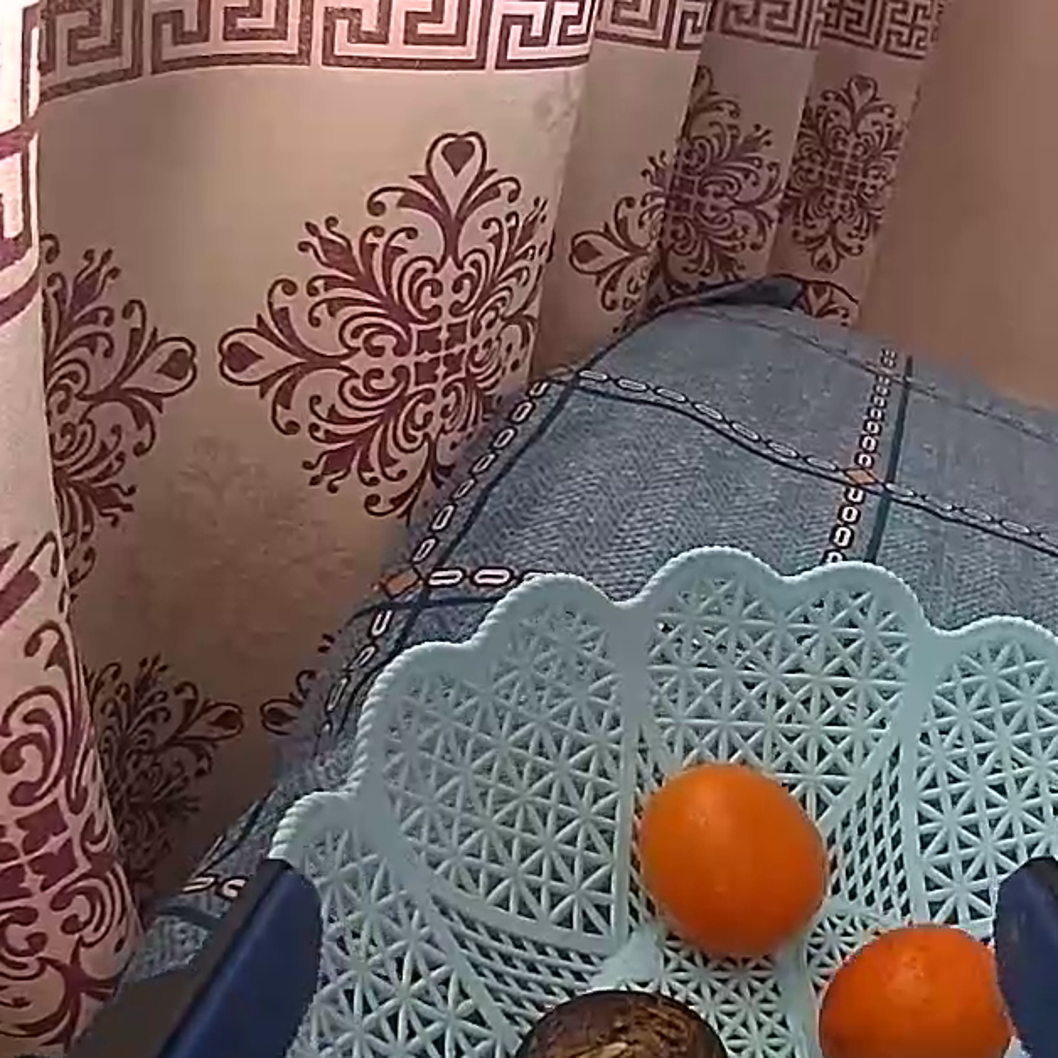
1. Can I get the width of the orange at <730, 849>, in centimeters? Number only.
3.6
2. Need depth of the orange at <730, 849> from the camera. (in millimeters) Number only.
204
